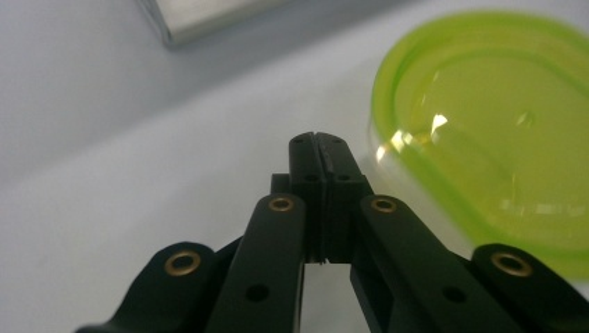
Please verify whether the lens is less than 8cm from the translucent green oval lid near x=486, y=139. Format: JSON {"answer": false}
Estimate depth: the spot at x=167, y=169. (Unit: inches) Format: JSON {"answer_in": 6.1}
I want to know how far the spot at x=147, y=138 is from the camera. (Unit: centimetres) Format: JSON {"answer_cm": 16.3}
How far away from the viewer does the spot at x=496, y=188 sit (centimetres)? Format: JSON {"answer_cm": 14.8}
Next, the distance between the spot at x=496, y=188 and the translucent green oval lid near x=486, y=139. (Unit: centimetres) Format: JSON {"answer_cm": 3.1}
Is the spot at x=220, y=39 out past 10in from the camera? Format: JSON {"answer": false}
